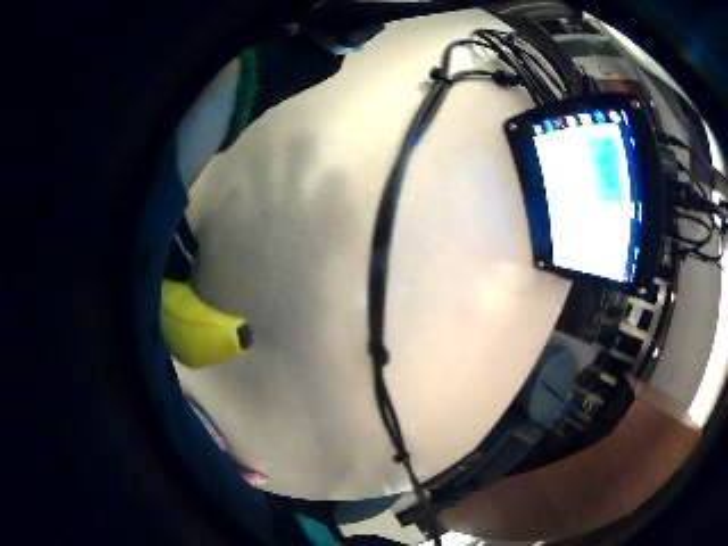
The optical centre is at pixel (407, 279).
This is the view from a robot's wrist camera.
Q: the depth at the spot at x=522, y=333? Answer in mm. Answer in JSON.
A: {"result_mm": 155}
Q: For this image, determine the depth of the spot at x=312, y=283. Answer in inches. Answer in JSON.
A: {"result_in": 3.1}
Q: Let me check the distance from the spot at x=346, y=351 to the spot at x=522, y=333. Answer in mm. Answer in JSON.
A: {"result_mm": 169}
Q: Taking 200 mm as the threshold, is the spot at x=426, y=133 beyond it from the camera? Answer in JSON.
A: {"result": false}
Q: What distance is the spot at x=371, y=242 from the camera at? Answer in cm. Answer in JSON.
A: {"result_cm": 8.6}
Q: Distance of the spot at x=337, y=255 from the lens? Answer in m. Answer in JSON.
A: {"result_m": 0.080}
